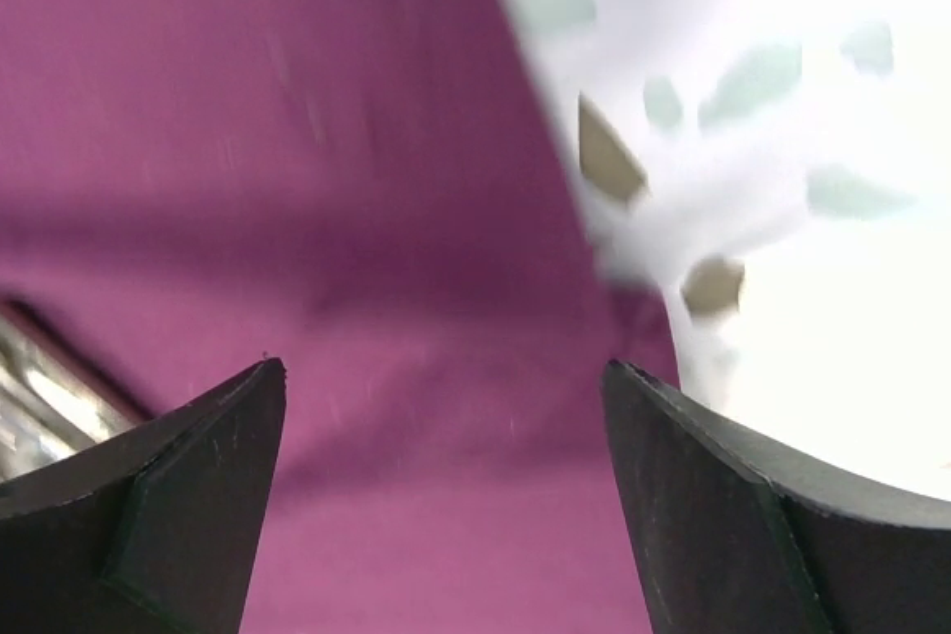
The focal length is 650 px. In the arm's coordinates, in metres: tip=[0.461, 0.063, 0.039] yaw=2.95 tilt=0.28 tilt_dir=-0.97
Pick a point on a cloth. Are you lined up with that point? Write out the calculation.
Cloth: at (239, 89)
Where the gripper would land: (465, 298)
Gap right in the picture ≈ -0.050 m
Gap up in the picture ≈ 0.054 m
Picture right, in the arm's axes = (cos(yaw), sin(yaw)) = (cos(2.95), sin(2.95)) = (-0.982, 0.190)
Picture up, in the arm's axes = (-sin(yaw), cos(yaw)) = (-0.190, -0.982)
Move = gap right × picture right + gap up × picture up = -0.050 × (-0.982, 0.190) + 0.054 × (-0.190, -0.982) = (0.039, -0.063) m
New position = tip + move = (0.461, 0.063) + (0.039, -0.063) = (0.500, 0.000) m
Length of the move = √(0.039² + (-0.063)²) = 0.074 m
Lined up (within 0.02 m)? 0.074 ≥ 0.02, so no
